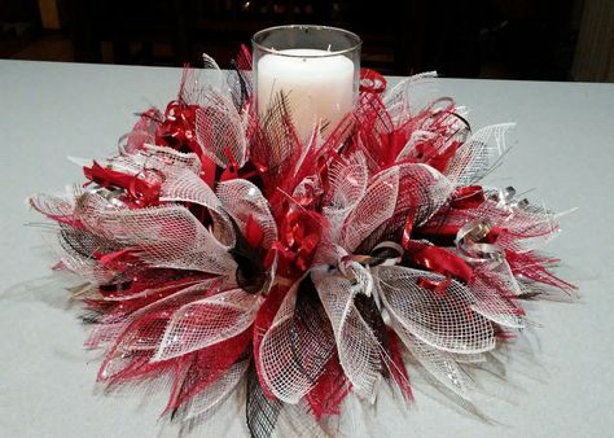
**Question:** How far into the scene is the clear glass cylinder at x=307, y=73, counting from the camera?
a. 91.0 centimetres
b. 128.6 centimetres
**Answer:** a.

**Question:** I'd like to know the width of the clear glass cylinder at x=307, y=73.
a. 6.6 centimetres
b. 10.3 centimetres
**Answer:** b.

**Question:** Find the depth of the curled ribbon at x=127, y=183.
a. 87.3 centimetres
b. 359.0 centimetres
c. 177.0 centimetres
d. 43.0 centimetres
**Answer:** a.

